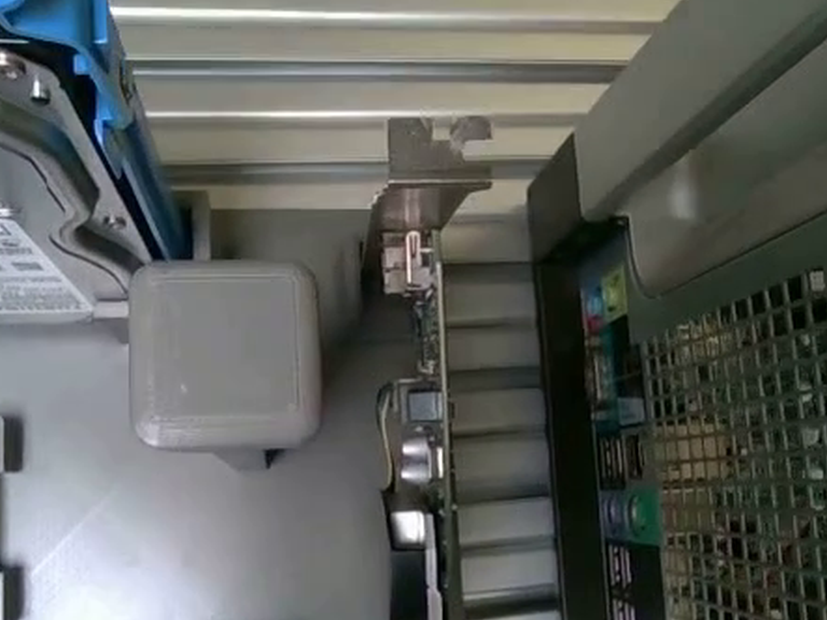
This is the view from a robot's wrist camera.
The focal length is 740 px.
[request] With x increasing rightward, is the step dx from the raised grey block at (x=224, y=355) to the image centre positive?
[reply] Yes
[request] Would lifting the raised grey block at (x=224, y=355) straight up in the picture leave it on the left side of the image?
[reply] Yes
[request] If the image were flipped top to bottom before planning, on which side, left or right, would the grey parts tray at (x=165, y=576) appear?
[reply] Left
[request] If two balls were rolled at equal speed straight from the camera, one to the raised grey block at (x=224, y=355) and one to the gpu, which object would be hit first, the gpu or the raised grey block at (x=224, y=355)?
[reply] The raised grey block
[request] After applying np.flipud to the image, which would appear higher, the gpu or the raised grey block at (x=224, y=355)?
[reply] The gpu
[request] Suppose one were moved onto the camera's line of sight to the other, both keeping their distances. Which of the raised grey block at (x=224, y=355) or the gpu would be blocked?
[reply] The gpu
